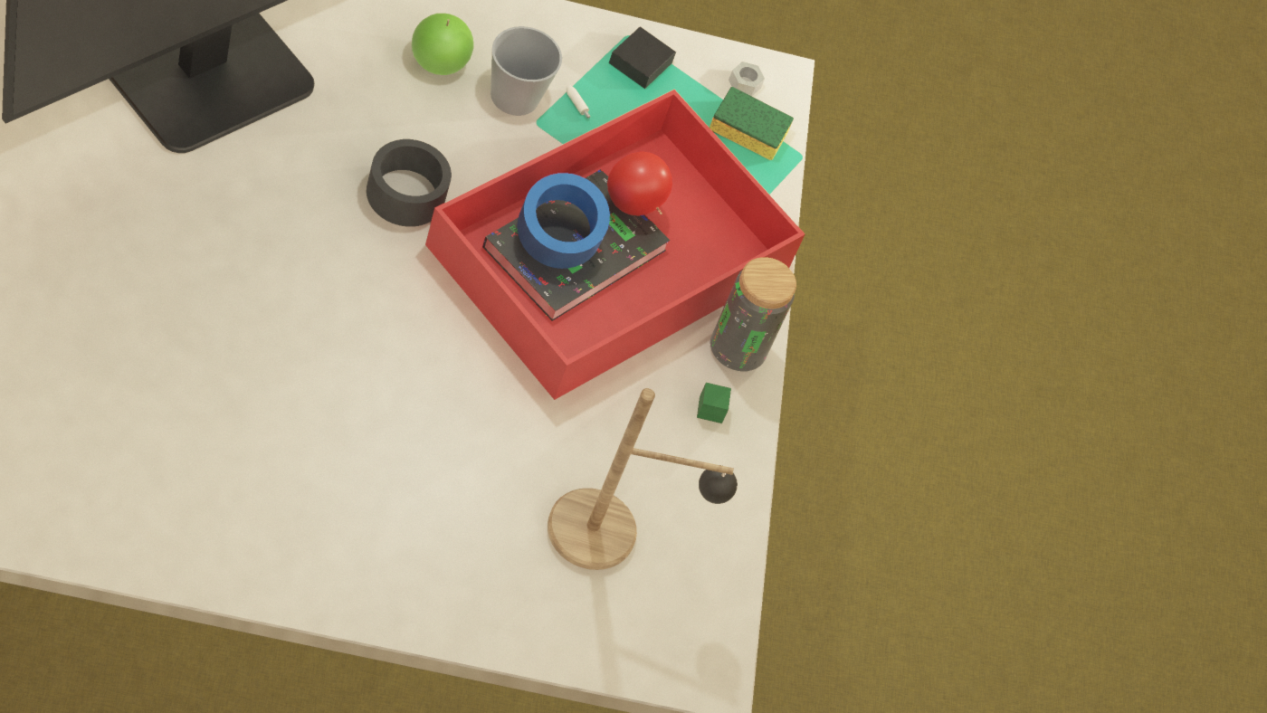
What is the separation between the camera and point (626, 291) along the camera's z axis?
3.168m

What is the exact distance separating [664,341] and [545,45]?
423 mm

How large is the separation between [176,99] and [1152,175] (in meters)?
1.993

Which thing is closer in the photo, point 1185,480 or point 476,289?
point 476,289

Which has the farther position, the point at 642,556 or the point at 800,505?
the point at 800,505

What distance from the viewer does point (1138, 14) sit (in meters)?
4.738

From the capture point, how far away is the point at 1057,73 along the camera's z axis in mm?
4608

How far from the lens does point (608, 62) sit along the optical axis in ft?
11.055

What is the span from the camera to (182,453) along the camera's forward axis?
2907 mm

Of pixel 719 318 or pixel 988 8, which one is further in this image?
pixel 988 8

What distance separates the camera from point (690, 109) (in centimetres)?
325.9

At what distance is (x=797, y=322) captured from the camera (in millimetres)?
4169

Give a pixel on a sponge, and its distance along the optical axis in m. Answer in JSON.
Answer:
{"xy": [751, 123], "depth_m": 3.328}

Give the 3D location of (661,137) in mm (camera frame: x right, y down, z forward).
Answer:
(35, -280, 3317)

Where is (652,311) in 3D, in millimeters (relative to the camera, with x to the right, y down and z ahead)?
(24, -55, 3160)

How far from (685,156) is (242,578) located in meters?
0.845

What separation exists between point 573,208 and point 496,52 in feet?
0.758

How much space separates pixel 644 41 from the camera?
3374mm
